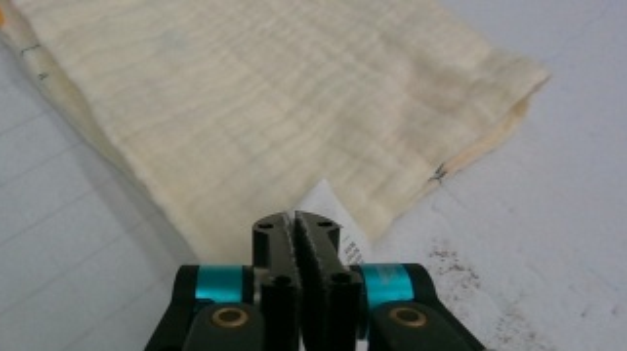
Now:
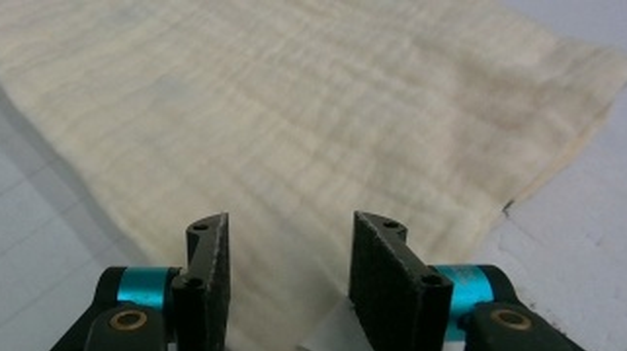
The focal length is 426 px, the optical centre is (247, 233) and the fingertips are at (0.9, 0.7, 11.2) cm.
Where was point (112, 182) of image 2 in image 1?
[113, 107]
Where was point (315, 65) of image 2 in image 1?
[298, 43]
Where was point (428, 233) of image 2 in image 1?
[371, 182]
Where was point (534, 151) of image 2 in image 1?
[462, 129]
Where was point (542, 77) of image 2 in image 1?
[474, 76]
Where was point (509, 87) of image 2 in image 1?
[449, 82]
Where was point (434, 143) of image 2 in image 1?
[386, 116]
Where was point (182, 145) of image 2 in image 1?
[176, 89]
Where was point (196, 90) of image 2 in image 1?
[195, 47]
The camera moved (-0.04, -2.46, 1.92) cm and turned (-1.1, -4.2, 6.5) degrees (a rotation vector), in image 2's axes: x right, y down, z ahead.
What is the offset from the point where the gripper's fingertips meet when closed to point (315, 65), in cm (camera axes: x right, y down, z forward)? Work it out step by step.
Match in image 1: (298, 43)
Lens distortion: small
With the camera's turn undone = (298, 43) rotated by (1.1, 4.2, -6.5) degrees = (308, 25)
Disparity in y = 25 - 65 = -40 px
Pixels from centre = 25 - 233 = -208 px
Depth = (focal length · move down - pixels from centre · move ahead) / disparity = (426 · (-2.46) - (-208) · 1.92) / (-40) = (-1047.96 - (-399.36)) / (-40) = -648.6 / (-40) = 16.2 cm
Right of the camera = (x - centre x) · depth / focal length = (315 - 247) · 16.2 / 426 = 2.6 cm
Down from the camera = (y - centre y) · depth / focal length = (65 - 233) · 16.2 / 426 = -6.4 cm
From the fingertips = (right, down, depth) - fingertips = (2.6, -6.4, 16.2) - (0.9, 0.7, 11.2) = (1.7, -7.1, 5.0) cm
Is that point where the fingertips would close? no
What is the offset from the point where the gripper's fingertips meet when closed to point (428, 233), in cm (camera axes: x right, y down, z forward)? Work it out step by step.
Match in image 1: (371, 182)
Lens distortion: small
With the camera's turn undone = (371, 182) rotated by (1.1, 4.2, -6.5) degrees = (399, 156)
Disparity in y = 156 - 233 = -77 px
Pixels from centre = 156 - 233 = -77 px
Depth = (focal length · move down - pixels from centre · move ahead) / disparity = (426 · (-2.46) - (-77) · 1.92) / (-77) = (-1047.96 - (-147.84)) / (-77) = -900.12 / (-77) = 11.7 cm
Right of the camera = (x - centre x) · depth / focal length = (428 - 247) · 11.7 / 426 = 5.0 cm
Down from the camera = (y - centre y) · depth / focal length = (233 - 233) · 11.7 / 426 = 0.0 cm
From the fingertips = (right, down, depth) - fingertips = (5.0, 0.0, 11.7) - (0.9, 0.7, 11.2) = (4.1, -0.7, 0.5) cm
Is that point where the fingertips would close? maybe
